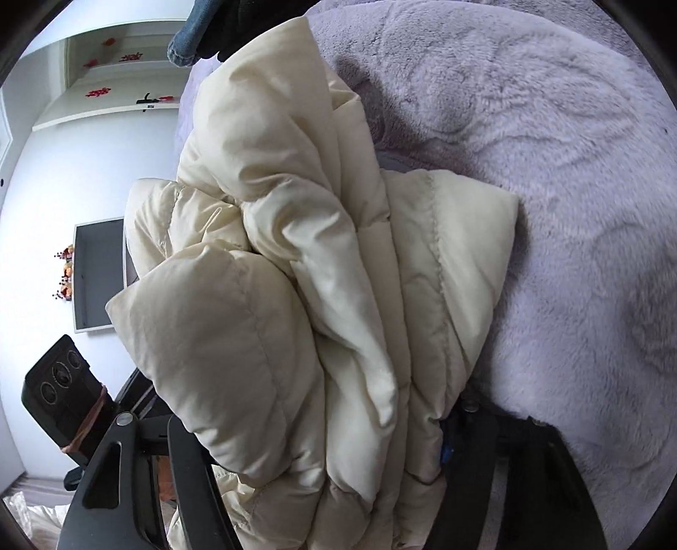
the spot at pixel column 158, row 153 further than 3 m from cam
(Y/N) N
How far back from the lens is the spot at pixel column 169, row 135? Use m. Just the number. 1.6
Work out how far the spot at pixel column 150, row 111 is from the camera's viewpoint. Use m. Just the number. 1.5
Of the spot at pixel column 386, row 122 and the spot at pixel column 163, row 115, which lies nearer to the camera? spot at pixel column 386, row 122
